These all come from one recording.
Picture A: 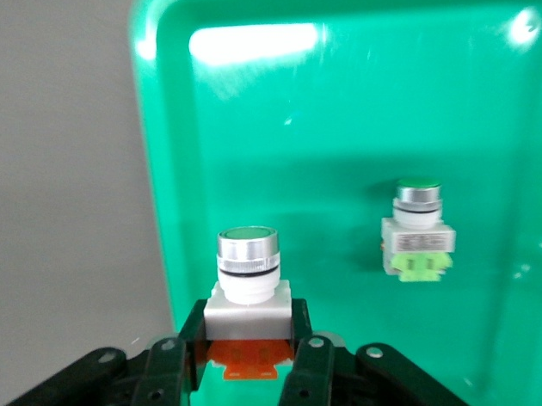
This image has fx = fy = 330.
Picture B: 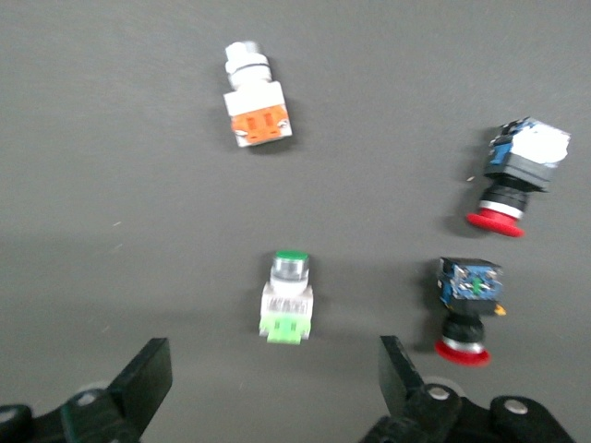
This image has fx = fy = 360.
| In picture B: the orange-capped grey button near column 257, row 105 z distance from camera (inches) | 9.1 |
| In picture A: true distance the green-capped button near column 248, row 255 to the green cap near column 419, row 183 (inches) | 5.0 |
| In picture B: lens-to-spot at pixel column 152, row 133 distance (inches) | 10.2 |
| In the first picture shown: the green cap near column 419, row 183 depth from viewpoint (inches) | 8.1 |
